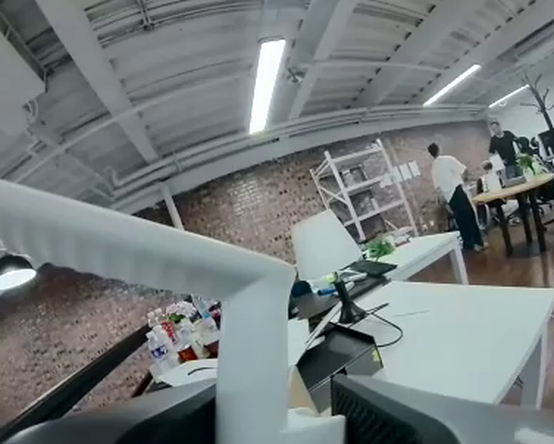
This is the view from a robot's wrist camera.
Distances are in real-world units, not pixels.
Point [253, 194] lies at a distance from point [473, 169] of about 5.68 meters.
Looking at point [473, 169] and point [277, 250], the one further back is point [473, 169].
The estimated depth of point [253, 194] from the camera is 3.37 meters.
Along the camera's viewing axis, point [125, 380] is 2.35 meters out.
In this photo, of point [316, 83] and point [172, 375], the one closer to the camera is point [172, 375].
Point [351, 221] has a depth from the camera of 3.33 meters.
